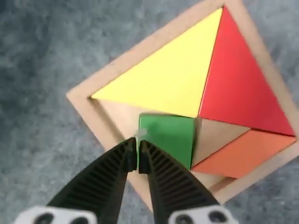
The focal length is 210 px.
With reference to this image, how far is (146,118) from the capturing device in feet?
0.45

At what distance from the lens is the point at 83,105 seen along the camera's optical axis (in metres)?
0.14

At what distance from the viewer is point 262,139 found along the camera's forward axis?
5.70 inches

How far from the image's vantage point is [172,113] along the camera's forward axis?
0.14m

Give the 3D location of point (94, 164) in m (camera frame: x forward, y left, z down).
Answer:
(0.099, 0.025, 0.026)

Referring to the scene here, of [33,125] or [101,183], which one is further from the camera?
[33,125]

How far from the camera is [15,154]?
15.0cm

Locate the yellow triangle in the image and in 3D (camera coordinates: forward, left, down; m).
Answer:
[173,89], at (0.137, -0.017, -0.013)

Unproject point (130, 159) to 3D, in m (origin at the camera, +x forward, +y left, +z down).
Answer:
(0.111, 0.009, 0.026)

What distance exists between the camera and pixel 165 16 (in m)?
0.14

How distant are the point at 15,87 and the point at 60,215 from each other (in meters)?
0.11

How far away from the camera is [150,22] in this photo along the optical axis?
5.52 inches

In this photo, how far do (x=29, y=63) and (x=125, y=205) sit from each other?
12.0 centimetres

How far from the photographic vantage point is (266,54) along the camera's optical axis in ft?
0.45

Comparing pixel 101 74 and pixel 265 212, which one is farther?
pixel 265 212

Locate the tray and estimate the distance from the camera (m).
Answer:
[86, 99], 0.135 m

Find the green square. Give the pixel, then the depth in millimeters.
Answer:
[170, 137], 140 millimeters

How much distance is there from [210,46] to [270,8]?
0.168ft

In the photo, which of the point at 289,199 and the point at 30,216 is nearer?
the point at 30,216

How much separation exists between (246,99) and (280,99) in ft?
0.08
